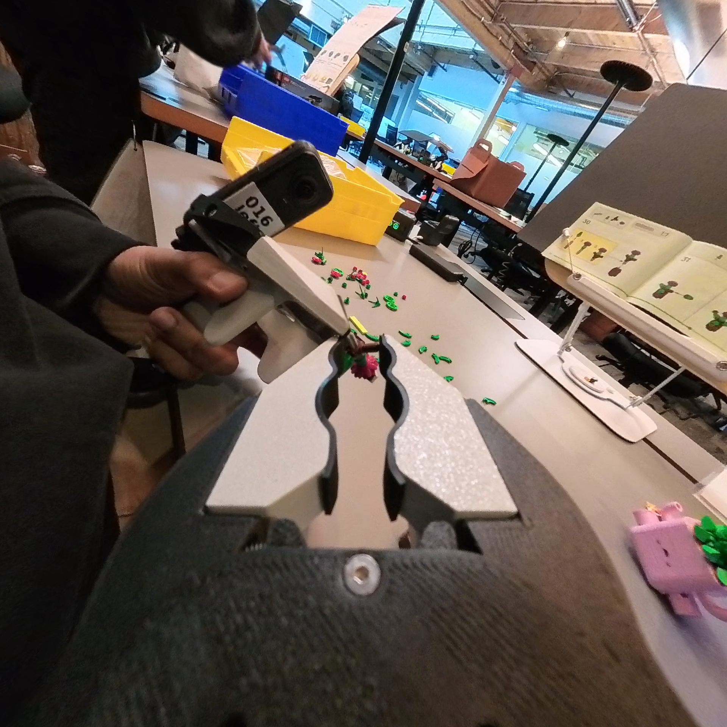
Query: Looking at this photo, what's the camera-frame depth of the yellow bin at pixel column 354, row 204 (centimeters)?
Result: I'd say 55.9 cm.
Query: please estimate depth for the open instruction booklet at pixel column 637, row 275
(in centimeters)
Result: Looks like 41.2 cm.
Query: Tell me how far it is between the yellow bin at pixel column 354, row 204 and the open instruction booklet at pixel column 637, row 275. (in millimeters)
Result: ~448 mm
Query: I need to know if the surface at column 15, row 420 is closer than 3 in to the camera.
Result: No.
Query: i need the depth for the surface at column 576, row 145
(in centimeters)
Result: The camera is 259.1 cm from the surface at column 576, row 145.
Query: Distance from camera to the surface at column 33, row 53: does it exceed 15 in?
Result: Yes.
